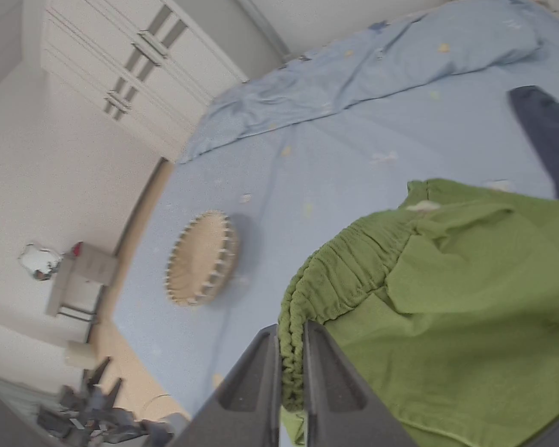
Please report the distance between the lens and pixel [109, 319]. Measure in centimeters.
229.5 centimeters
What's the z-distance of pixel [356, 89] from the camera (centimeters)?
53.2 centimeters
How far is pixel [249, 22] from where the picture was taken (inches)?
45.2 inches
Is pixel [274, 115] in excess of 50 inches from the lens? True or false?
False
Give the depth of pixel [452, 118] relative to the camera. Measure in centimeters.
36.0 centimeters
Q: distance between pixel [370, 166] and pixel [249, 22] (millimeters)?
1461 millimeters
